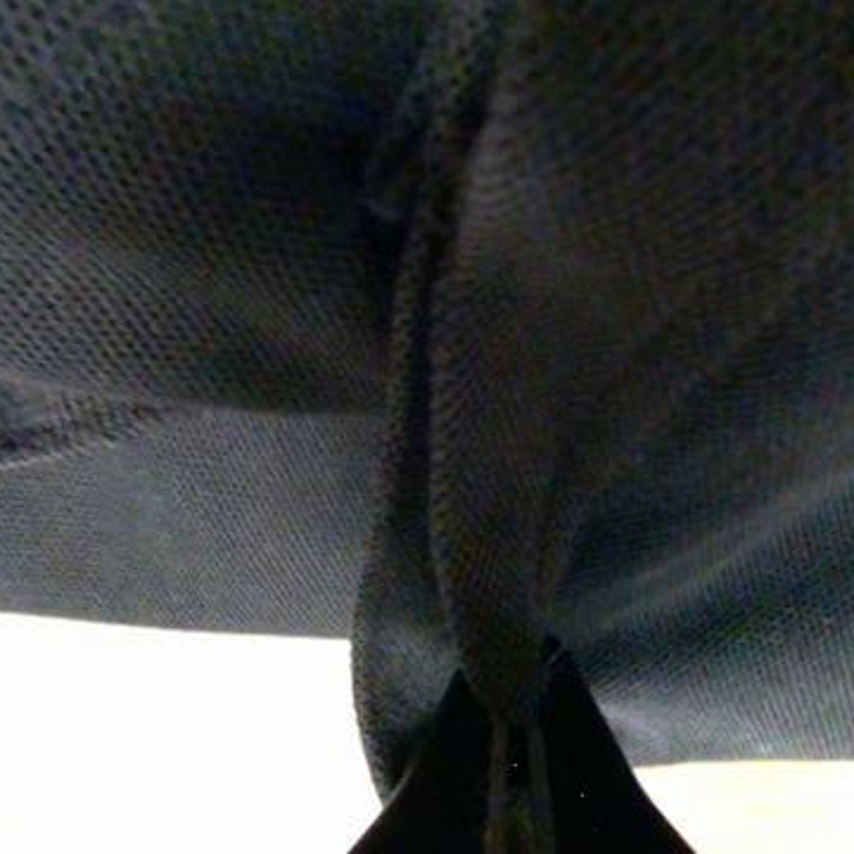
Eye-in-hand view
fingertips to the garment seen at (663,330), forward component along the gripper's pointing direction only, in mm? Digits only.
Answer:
5
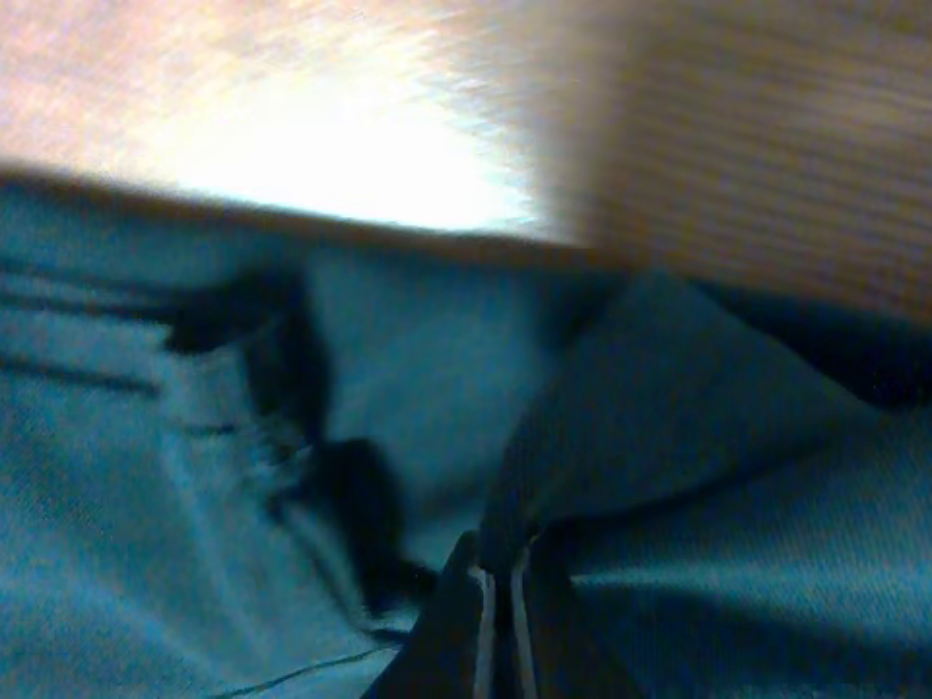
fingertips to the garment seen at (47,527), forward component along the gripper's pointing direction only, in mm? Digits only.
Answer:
29
